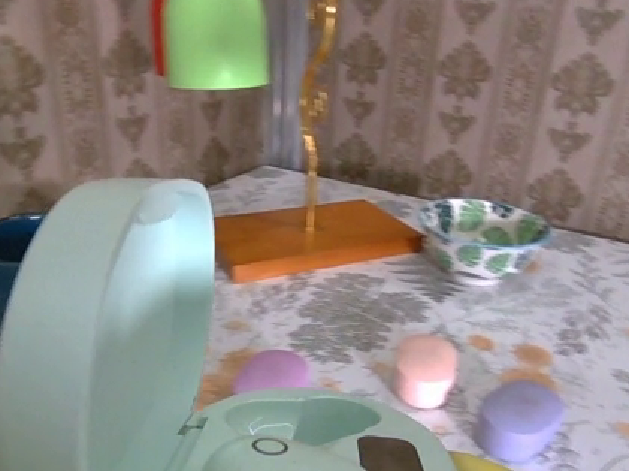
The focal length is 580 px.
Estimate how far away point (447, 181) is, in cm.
80.2
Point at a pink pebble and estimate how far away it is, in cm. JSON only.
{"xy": [426, 362], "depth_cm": 38.2}
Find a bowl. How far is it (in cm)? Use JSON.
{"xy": [486, 228], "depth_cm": 59.1}
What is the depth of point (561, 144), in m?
0.71
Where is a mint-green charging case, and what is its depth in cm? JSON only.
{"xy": [108, 235], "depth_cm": 5.4}
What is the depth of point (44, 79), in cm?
53.6
